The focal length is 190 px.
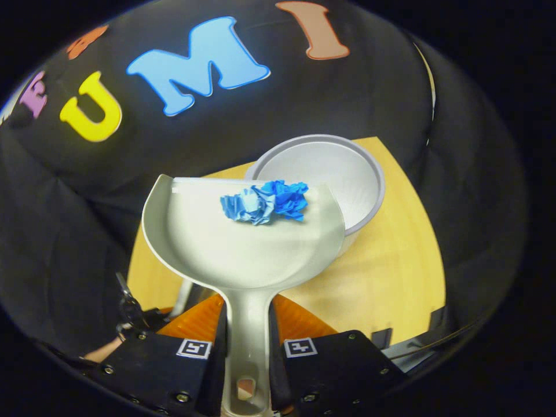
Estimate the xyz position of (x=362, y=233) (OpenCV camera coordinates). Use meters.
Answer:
(0.237, 0.076, 0.471)

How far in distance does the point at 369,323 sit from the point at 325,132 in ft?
2.305

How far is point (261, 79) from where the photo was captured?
1.389ft

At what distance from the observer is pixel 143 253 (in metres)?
0.634

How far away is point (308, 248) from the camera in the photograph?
17.7cm

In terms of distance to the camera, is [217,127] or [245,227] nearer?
[245,227]

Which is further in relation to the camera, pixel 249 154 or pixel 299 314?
pixel 249 154

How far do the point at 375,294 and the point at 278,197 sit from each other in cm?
39.4

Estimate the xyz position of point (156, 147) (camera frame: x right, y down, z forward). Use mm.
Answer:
(-441, -265, 549)

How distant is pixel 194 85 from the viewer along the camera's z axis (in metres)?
0.390

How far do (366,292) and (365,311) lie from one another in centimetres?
5.7

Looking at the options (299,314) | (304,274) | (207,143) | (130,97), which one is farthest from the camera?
(207,143)

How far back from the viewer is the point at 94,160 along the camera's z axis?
1.533 ft

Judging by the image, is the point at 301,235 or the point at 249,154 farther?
the point at 249,154

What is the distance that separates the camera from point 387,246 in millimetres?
427

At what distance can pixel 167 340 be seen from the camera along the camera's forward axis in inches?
2.13

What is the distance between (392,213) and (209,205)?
50.6cm

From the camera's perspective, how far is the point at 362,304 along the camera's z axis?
0.362 m

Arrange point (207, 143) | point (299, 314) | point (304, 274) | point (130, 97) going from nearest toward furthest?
point (299, 314) < point (304, 274) < point (130, 97) < point (207, 143)

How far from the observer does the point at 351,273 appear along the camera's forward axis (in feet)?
1.377

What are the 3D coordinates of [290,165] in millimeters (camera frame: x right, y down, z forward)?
(26, -94, 350)

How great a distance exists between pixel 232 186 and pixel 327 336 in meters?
0.179

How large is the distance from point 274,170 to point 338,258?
30.0cm
